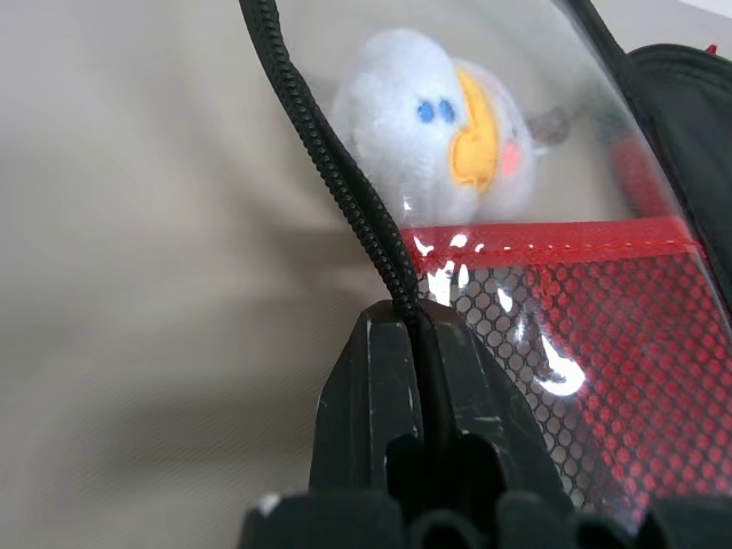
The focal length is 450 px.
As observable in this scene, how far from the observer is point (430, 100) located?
12.0 centimetres

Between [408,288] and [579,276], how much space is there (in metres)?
0.064

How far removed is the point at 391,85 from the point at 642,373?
0.103 metres

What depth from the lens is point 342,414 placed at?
6.2cm

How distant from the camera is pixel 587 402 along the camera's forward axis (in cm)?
11.4

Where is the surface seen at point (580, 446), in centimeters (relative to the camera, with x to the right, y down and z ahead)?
(5.2, 4.1, 10.8)

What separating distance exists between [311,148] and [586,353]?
0.089 metres

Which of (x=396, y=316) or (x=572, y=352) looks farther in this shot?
(x=572, y=352)

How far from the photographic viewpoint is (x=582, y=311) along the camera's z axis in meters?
0.121

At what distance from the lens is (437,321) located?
77 mm

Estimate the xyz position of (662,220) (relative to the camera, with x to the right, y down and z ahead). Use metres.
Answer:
(0.092, -0.018, 0.139)

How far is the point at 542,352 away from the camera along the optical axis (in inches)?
4.46

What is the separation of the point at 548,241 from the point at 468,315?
37 millimetres

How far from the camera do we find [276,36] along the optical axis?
3.19 inches

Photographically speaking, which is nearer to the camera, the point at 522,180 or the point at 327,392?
the point at 327,392

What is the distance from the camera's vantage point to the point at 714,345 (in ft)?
0.423

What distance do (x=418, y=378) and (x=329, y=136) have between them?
0.046 metres

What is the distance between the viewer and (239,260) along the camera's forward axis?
113 millimetres

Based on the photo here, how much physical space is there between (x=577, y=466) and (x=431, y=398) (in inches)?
2.43

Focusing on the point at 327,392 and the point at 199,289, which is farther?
the point at 199,289

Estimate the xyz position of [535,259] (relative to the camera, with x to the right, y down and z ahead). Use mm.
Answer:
(45, -5, 120)
